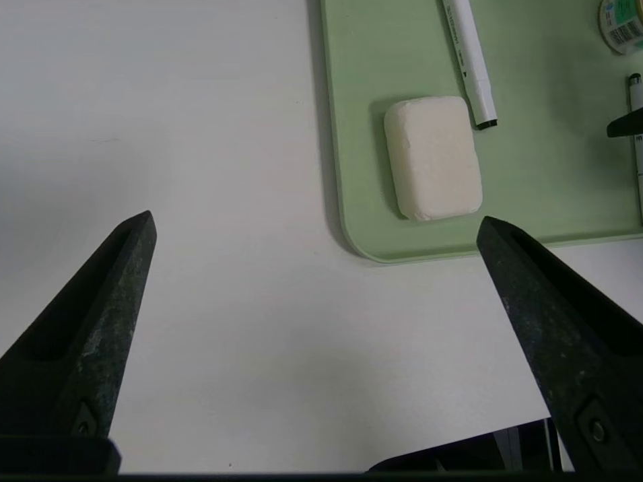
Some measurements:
Report the depth value at the white block. Give it in centimetres. Answer: 30.0 cm
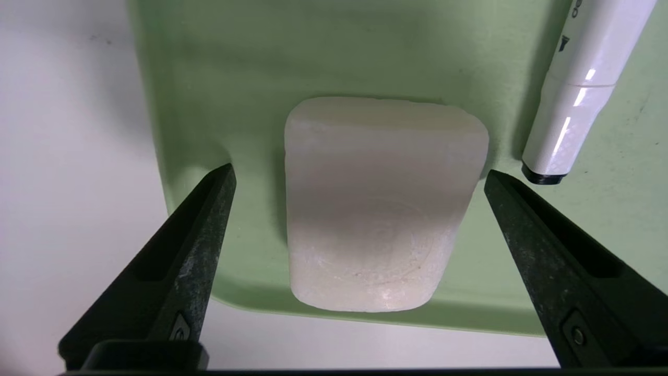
Report the depth value at the white soap bar. Give it in centimetres. Answer: 10.7 cm
